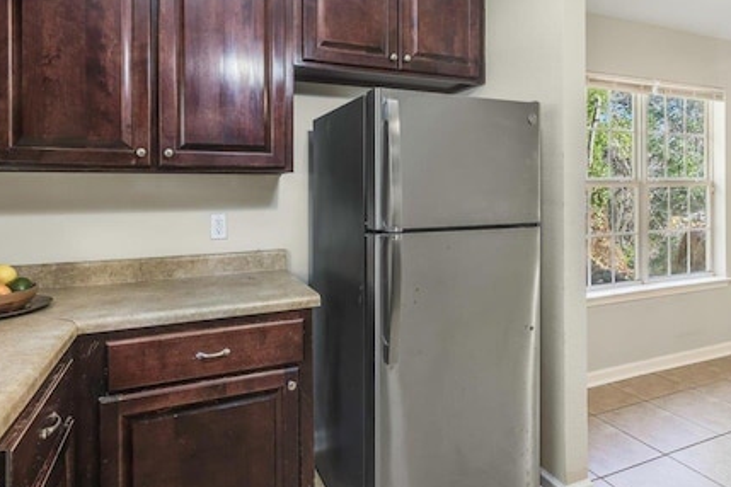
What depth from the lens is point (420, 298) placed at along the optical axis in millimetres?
1650

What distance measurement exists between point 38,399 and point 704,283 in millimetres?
4028

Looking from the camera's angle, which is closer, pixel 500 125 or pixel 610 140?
pixel 500 125

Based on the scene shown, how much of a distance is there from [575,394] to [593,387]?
1.41 metres

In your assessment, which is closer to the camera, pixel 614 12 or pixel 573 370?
pixel 573 370

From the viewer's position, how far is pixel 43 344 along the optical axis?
1.25 metres

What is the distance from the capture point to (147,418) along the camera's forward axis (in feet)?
5.16

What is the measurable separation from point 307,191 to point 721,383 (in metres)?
3.02

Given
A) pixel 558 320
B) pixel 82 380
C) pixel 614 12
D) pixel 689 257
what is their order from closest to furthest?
pixel 82 380 → pixel 558 320 → pixel 614 12 → pixel 689 257

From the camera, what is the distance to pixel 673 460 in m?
2.30

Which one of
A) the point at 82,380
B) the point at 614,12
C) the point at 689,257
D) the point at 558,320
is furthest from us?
the point at 689,257

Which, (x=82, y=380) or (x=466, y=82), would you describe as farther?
(x=466, y=82)

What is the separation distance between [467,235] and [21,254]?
1738mm

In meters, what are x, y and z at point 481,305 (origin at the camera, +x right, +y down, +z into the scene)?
(0.43, 0.22, 1.75)

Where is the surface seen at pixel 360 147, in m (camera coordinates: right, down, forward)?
(-0.01, -0.34, 1.66)

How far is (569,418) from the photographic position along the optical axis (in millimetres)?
1953

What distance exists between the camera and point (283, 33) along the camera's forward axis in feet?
6.15

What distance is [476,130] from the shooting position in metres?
1.68

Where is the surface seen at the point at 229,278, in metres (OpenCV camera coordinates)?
(-0.58, 0.14, 2.09)

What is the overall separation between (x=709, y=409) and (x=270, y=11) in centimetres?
321

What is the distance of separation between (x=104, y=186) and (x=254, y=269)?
2.35ft

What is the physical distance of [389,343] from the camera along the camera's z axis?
163 centimetres

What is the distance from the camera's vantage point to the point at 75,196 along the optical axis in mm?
2009
